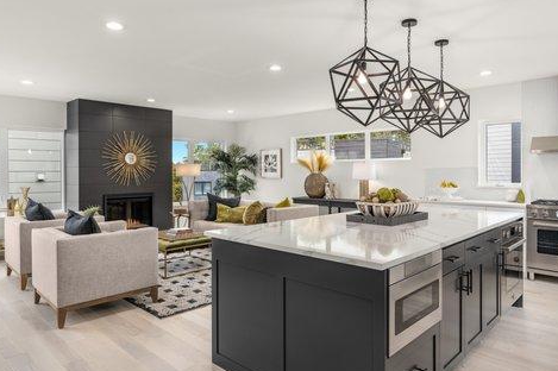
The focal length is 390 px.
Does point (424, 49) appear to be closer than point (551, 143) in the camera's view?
Yes

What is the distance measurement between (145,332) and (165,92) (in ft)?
12.8

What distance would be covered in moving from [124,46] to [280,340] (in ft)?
10.4

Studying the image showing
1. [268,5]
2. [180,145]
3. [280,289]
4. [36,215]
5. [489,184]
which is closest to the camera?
[280,289]

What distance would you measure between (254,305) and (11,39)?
337 cm

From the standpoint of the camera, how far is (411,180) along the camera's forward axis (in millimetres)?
6384

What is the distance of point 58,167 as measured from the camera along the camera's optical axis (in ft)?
22.7

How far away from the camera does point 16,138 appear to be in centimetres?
644

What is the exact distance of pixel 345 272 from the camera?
1873 mm

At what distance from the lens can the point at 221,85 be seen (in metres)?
5.50

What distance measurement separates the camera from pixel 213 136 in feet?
29.6

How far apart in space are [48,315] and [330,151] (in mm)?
5415

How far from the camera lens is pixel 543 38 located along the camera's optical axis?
3.55 meters

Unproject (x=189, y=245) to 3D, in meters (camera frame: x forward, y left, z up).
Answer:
(4.75, 1.07, -0.72)

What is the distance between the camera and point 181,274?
4.75 meters

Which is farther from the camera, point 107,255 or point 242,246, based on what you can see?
point 107,255

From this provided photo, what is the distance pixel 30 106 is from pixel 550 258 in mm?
7750

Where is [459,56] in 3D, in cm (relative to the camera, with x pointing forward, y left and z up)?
(410, -192, 137)

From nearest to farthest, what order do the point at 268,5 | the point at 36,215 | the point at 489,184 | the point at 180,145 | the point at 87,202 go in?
the point at 268,5
the point at 36,215
the point at 489,184
the point at 87,202
the point at 180,145

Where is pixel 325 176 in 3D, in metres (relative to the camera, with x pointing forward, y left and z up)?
(7.62, -0.90, 0.18)

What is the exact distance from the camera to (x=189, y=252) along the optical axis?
230 inches

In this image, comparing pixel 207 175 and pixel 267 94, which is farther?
pixel 207 175

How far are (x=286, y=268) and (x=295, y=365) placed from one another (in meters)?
0.52
